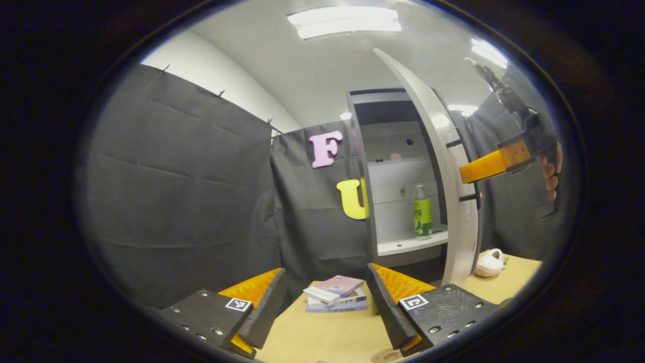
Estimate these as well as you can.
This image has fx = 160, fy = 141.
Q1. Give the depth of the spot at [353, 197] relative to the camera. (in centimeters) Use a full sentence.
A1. The range from the camera to the spot at [353, 197] is 103.6 cm.

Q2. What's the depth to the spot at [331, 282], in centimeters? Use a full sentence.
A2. The z-distance from the camera to the spot at [331, 282] is 62.5 cm.

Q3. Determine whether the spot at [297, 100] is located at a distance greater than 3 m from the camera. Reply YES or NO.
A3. NO

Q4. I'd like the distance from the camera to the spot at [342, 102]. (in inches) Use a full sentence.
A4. The estimated depth of the spot at [342, 102] from the camera is 95.3 in.

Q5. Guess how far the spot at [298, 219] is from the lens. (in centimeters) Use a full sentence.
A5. The depth of the spot at [298, 219] is 105.0 cm.

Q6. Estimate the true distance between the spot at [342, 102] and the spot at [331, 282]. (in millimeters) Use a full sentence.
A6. Measured point to point, the spot at [342, 102] and the spot at [331, 282] are 2783 mm apart.

